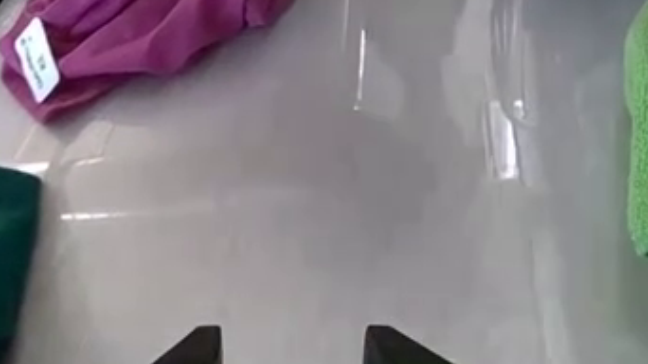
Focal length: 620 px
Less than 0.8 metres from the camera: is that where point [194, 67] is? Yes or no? yes
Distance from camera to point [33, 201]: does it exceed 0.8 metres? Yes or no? no
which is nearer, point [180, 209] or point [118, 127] point [180, 209]
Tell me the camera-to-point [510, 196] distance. 0.272 metres
